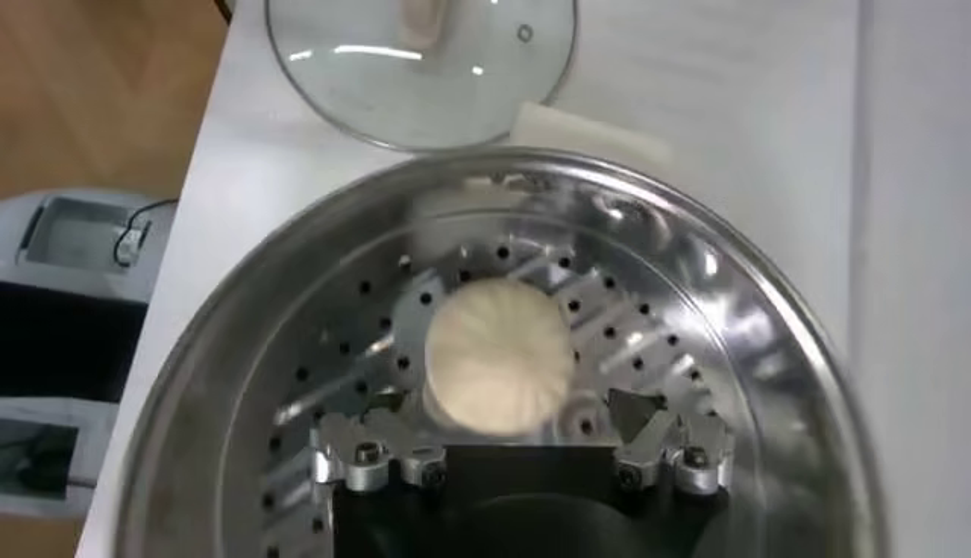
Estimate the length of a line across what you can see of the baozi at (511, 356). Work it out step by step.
Physical size ≈ 7.2 cm
Opposite edges: (423, 354), (575, 359)
Size in the image = √((575 − 423)² + (359 − 354)²) = 152 px
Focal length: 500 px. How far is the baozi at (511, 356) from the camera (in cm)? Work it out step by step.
Distance from the camera = focal length × physical size ÷ size in the image = 500 × 7.2 ÷ 152 = 23.7 cm
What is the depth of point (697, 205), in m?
0.22
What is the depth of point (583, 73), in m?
0.46
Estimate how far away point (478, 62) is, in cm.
45.1
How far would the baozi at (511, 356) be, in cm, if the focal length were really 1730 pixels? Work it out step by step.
Distance from the camera = focal length × physical size ÷ size in the image = 1730 × 7.2 ÷ 152 = 81.9 cm
